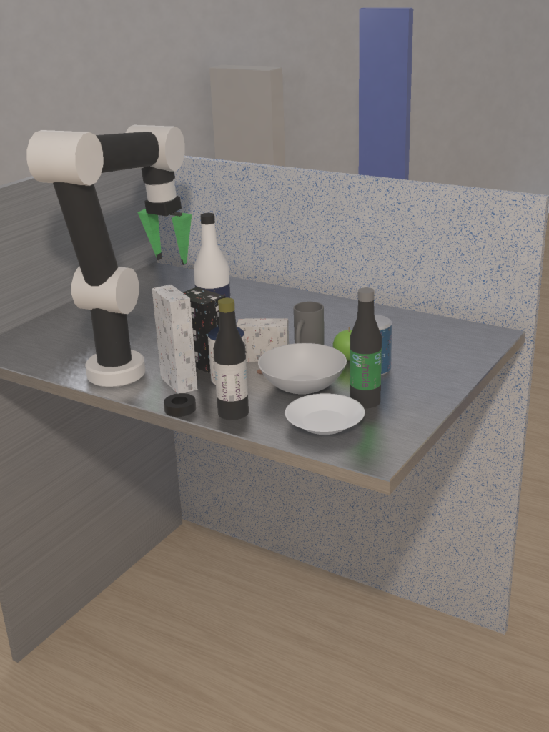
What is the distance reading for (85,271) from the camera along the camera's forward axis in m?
1.76

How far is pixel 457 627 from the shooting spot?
2.48m

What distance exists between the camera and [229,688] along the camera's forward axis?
7.562ft

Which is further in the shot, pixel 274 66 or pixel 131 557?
pixel 274 66

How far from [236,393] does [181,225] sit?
48.9 cm

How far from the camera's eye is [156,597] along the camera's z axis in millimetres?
2634

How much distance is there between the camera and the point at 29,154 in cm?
160.6

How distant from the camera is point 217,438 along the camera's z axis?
1680mm

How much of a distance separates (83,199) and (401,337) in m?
0.78

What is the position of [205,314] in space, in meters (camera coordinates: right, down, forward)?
(-0.141, -0.106, 1.839)

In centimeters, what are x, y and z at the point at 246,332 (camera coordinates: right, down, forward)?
(-6.0, -7.2, 190.7)

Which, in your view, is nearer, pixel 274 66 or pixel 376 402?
pixel 376 402

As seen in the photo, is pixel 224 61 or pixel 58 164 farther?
pixel 224 61

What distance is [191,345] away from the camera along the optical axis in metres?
1.78

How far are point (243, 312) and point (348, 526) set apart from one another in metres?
0.77

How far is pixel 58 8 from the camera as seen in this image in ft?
15.23

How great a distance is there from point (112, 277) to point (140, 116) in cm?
349.6
